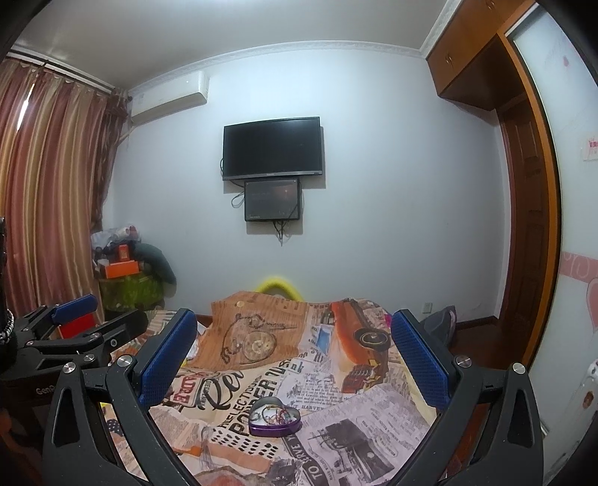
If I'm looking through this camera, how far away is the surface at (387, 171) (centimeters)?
Maybe 152 cm.
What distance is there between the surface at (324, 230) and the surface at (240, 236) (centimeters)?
Around 63 cm.
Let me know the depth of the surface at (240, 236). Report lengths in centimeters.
Around 171 cm.
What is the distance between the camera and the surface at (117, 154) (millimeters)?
I'd estimate 1779 mm.
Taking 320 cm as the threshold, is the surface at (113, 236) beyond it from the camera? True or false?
false
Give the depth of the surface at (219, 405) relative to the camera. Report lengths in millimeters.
Roughly 422 mm.
